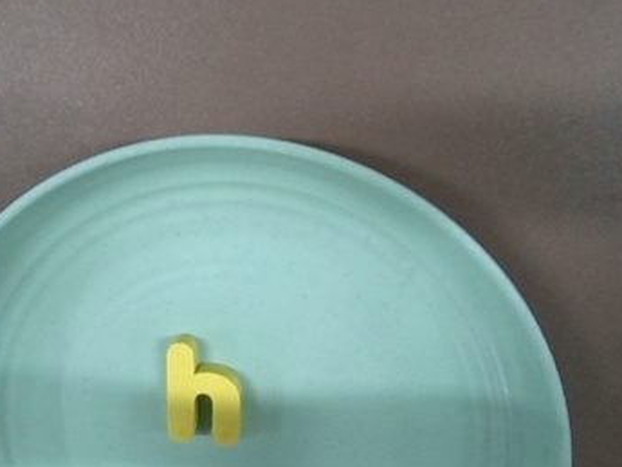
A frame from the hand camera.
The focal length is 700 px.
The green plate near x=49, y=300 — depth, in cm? Approximately 21.5 centimetres.
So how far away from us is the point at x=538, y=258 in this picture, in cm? About 21.7 centimetres.
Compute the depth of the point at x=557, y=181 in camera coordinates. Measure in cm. It's about 21.4 centimetres away.
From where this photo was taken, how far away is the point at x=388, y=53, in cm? That's 20.9 centimetres.
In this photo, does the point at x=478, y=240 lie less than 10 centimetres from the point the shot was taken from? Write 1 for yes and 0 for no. 0
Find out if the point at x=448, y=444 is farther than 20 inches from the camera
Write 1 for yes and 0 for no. 0
